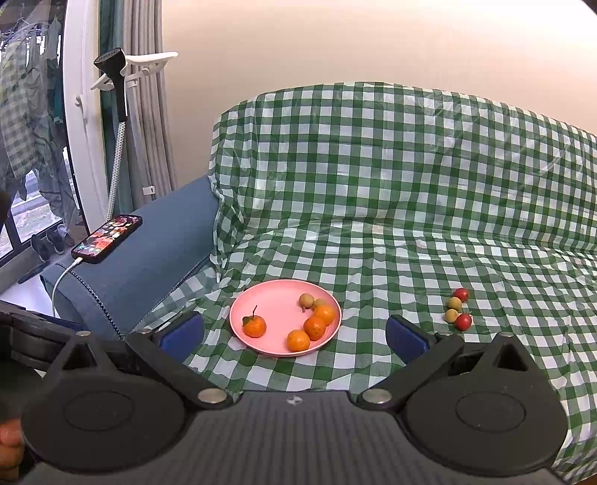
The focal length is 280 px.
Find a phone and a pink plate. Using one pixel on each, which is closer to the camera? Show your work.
Phone: pixel (108, 237), depth ≈ 43.4 cm
Pink plate: pixel (276, 302), depth ≈ 54.5 cm
Comparison: 43.4 < 54.5
Answer: phone
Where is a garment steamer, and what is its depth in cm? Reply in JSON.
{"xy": [115, 71], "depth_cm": 61.4}
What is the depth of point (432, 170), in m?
0.708
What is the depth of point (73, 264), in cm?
35.7
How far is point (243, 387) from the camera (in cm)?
36.7
